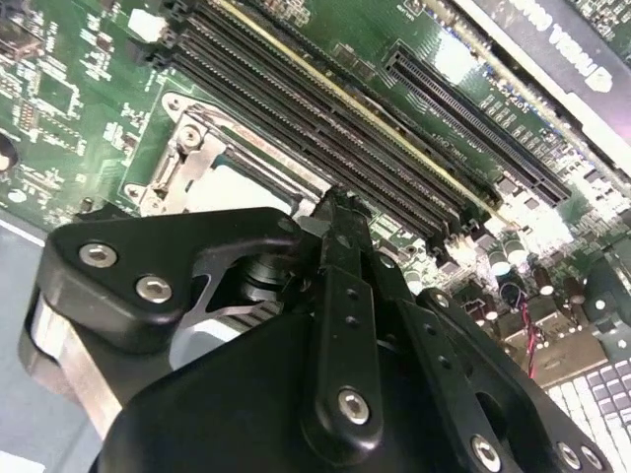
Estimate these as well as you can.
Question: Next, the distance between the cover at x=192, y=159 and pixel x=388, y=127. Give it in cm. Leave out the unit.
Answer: 8.3

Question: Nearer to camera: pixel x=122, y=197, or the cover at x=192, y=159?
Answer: cover at x=192, y=159

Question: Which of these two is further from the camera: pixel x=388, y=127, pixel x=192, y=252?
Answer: pixel x=388, y=127

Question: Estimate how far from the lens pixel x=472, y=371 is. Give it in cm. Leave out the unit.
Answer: 9.8

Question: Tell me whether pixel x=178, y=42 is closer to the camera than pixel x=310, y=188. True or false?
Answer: True

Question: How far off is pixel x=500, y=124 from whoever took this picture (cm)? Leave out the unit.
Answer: 14.7

